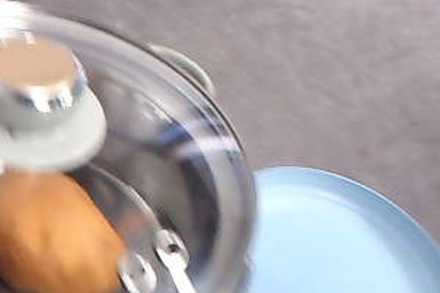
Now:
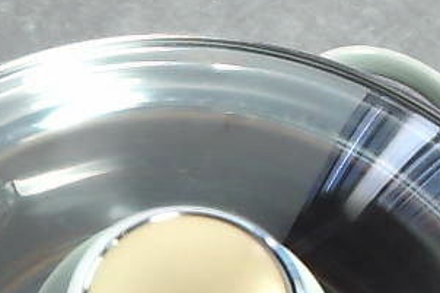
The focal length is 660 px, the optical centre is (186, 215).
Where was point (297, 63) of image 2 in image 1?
[121, 41]
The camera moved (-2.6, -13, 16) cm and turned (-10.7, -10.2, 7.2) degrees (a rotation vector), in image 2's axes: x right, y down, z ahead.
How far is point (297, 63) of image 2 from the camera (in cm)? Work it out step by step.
Match in image 1: (121, 41)
Lens distortion: small
Corrected for the turn = (121, 41) rotated by (10.7, 10.2, -7.2) degrees = (208, -95)
Parallax in y = -95 − 63 = -158 px
Pixels from centre = -95 − 215 = -310 px
Depth = (focal length × move down − pixels from centre × move ahead) / parallax = (660 × (-13) − (-310) × 16) / (-158) = (-8580 − (-4960)) / (-158) = -3620 / (-158) = 22.9 cm
